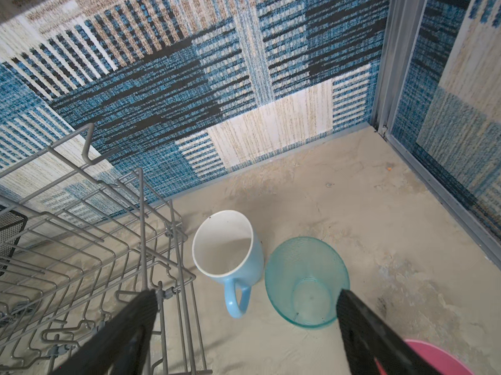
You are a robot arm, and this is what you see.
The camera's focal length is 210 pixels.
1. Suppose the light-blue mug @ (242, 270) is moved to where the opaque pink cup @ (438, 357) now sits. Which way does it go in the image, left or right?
right
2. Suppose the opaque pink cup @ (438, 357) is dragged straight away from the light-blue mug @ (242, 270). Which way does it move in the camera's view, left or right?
right
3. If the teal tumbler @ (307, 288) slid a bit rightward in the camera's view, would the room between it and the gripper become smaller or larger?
larger
